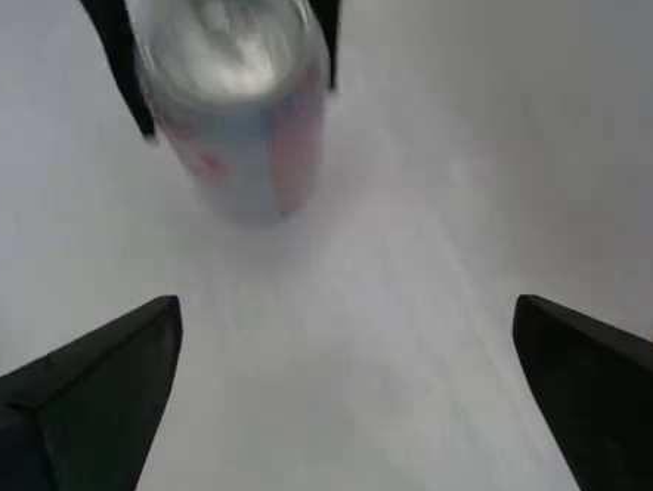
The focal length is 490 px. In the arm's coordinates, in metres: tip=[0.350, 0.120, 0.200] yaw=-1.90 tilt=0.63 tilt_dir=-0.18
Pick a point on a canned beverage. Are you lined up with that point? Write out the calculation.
Canned beverage: at (234, 56)
Going straight down, the gripper lands at: (357, 356)
Error right in the image ~ -0.036 m
Error up in the image ~ 0.086 m
Image right, in the arm's axes = (cos(yaw), sin(yaw)) = (cos(-1.90), sin(-1.90)) = (-0.323, -0.946)
Image up, in the arm's axes = (-sin(yaw), cos(yaw)) = (0.946, -0.323)
Move = error right * image right + error up * image up = -0.036 * (-0.323, -0.946) + 0.086 * (0.946, -0.323) = (0.093, 0.006) m
Goal = tip + move = (0.350, 0.120) + (0.093, 0.006) = (0.443, 0.126) m
Length of the move = sqrt(0.093**2 + 0.006**2) = 0.093 m
Lined up (within 0.02 m)? 0.093 >= 0.02, so no
